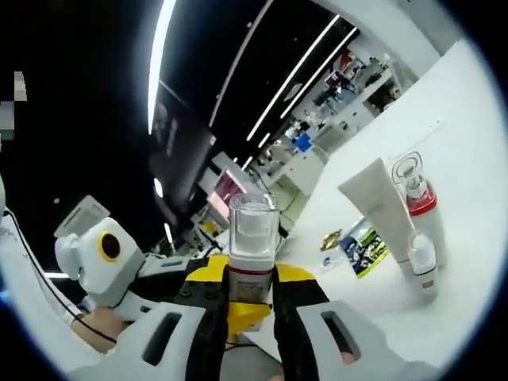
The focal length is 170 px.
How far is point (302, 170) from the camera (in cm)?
283.2
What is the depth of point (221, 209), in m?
0.85
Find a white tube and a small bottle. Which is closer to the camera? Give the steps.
White tube: at (371, 190), depth ≈ 14.6 cm
Small bottle: at (255, 213), depth ≈ 8.6 cm
Comparison: 8.6 < 14.6
Closer: small bottle
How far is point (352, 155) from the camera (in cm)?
74.9
